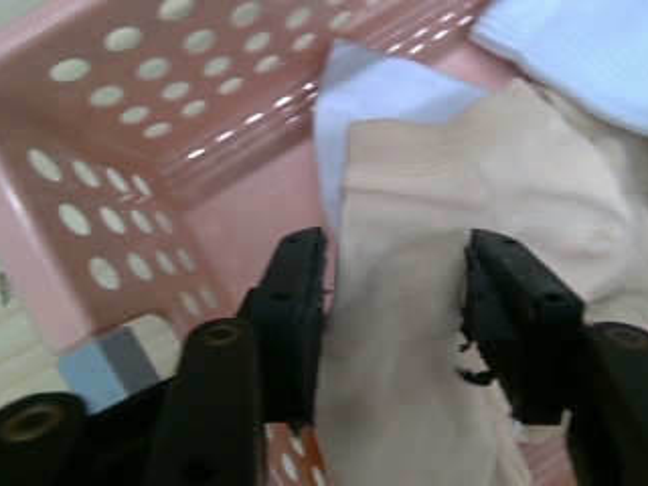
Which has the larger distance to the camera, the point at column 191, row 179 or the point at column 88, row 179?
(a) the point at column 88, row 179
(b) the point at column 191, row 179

b

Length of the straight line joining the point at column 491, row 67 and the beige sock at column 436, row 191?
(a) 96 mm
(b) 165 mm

a

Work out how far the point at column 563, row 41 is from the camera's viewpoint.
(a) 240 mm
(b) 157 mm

b

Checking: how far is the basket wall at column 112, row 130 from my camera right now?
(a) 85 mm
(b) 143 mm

b

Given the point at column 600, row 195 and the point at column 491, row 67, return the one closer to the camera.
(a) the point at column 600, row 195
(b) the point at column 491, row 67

a

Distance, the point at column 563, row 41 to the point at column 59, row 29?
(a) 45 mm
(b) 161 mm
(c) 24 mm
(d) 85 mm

b

